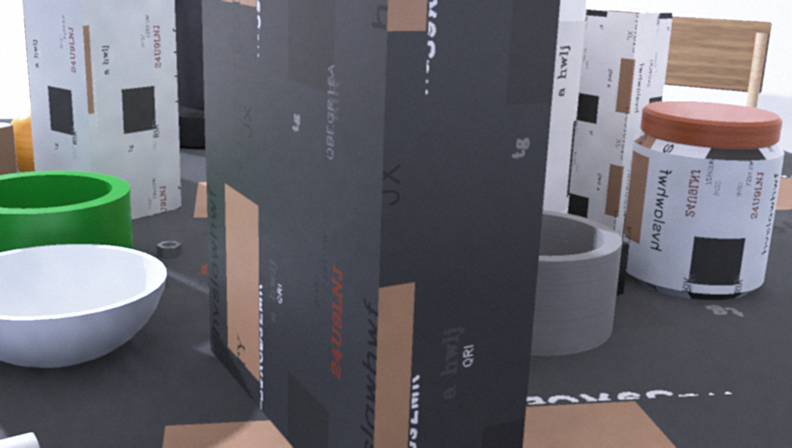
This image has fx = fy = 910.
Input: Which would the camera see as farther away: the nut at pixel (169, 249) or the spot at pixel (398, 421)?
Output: Between the nut at pixel (169, 249) and the spot at pixel (398, 421), the one lying at greater depth is the nut at pixel (169, 249).
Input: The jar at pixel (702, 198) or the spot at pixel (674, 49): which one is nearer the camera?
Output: Between the jar at pixel (702, 198) and the spot at pixel (674, 49), the lens is nearest to the jar at pixel (702, 198).
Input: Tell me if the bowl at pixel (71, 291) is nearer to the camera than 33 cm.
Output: No.
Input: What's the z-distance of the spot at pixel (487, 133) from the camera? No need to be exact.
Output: The spot at pixel (487, 133) sits 27 cm from the camera.
